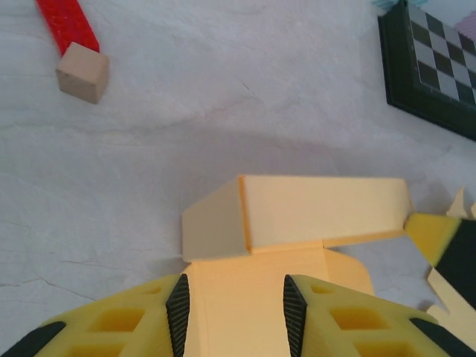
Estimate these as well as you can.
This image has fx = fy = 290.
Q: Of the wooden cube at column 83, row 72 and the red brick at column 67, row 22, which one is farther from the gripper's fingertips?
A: the red brick
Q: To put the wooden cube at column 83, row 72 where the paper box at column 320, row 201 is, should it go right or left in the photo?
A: right
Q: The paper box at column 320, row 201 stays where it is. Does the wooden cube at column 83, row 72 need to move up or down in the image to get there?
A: down
